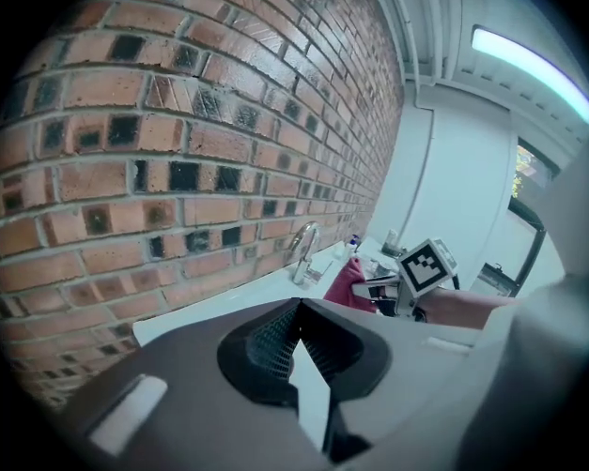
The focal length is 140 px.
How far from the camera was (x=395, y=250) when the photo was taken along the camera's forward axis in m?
1.089

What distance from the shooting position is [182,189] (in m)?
0.185

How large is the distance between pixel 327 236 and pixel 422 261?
55.5 centimetres

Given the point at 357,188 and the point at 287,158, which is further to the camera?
the point at 357,188

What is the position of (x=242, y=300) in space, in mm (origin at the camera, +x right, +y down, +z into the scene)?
(-141, 179, 356)

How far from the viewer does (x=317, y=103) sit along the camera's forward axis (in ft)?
0.937

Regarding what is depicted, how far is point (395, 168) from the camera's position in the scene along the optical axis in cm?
122.1

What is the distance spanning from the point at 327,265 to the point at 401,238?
1184 millimetres

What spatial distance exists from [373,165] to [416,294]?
92.6cm

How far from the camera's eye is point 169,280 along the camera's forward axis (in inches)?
8.69

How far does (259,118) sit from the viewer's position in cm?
21.6

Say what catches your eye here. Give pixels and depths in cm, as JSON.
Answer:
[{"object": "chrome faucet", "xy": [300, 271], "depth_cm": 48.9}, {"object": "pink cloth", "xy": [350, 282], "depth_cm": 27.6}]

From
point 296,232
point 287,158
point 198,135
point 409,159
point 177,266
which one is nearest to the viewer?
point 198,135

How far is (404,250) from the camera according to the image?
1.116 metres

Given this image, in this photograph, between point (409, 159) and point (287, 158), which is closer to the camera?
point (287, 158)

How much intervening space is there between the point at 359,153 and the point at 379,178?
25.45 inches

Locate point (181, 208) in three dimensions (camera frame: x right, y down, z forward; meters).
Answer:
(-0.185, -0.043, 0.196)

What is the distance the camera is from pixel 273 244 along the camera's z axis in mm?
418
